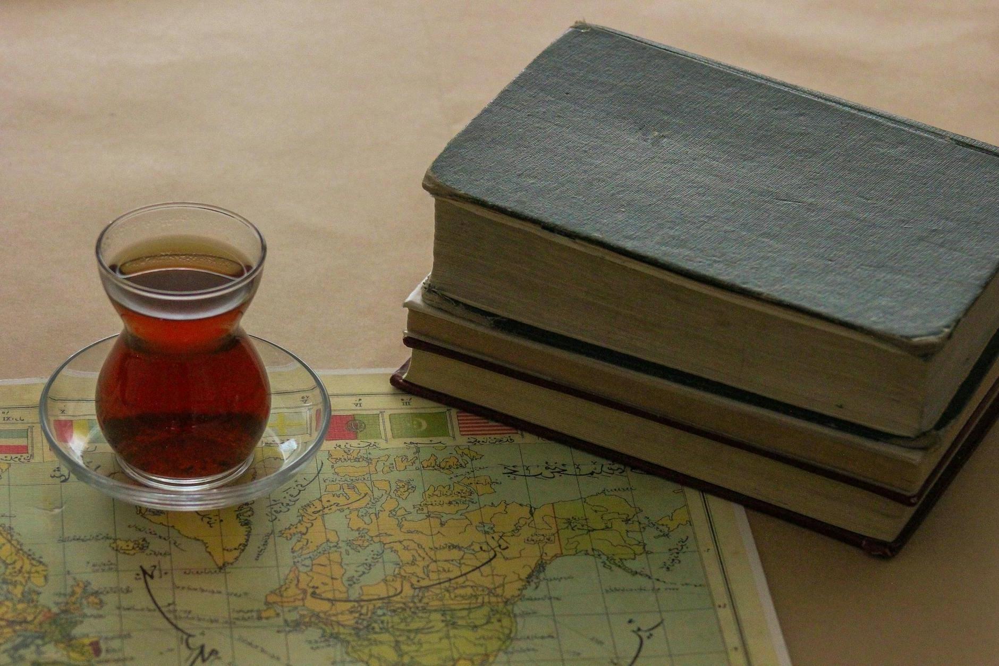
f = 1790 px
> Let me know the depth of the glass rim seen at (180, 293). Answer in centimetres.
59.0 cm
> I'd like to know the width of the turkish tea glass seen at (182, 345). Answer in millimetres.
49 mm
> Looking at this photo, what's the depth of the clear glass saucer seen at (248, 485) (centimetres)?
63.5 cm
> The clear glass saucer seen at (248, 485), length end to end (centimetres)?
10.4 cm
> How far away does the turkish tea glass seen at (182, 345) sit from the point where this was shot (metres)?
0.611 m
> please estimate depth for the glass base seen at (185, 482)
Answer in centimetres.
63.8 cm
